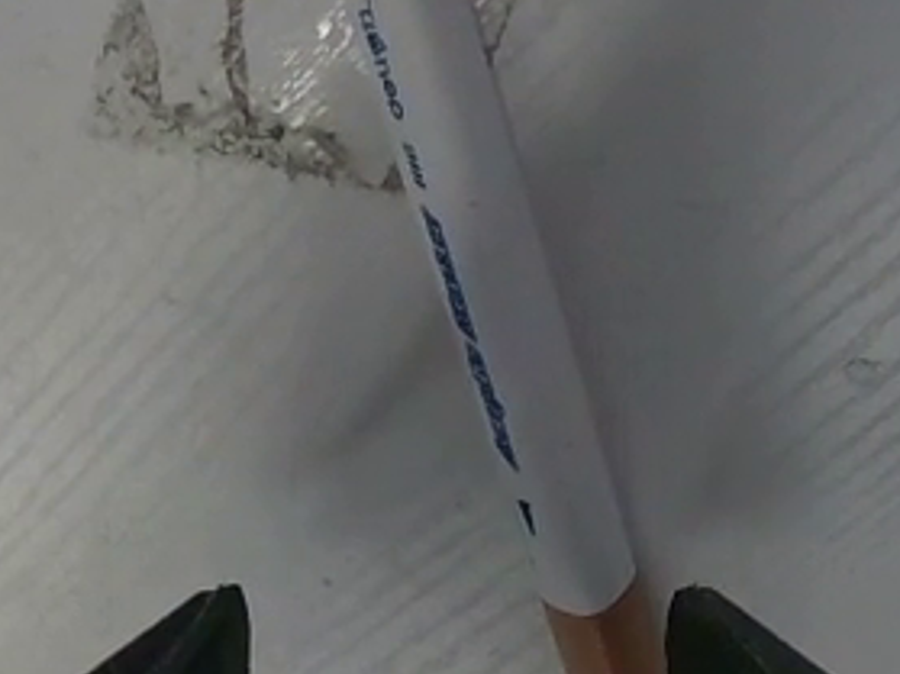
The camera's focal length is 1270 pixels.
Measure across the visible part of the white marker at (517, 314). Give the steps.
True size ≈ 1.3 cm
Endpoints: (456, 333), (558, 303)
Size in the image = sqrt((558 - 456)^2 + (333 - 303)^2) = 106 px
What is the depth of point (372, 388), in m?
0.164
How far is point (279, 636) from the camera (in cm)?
17.6
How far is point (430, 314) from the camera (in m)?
0.160
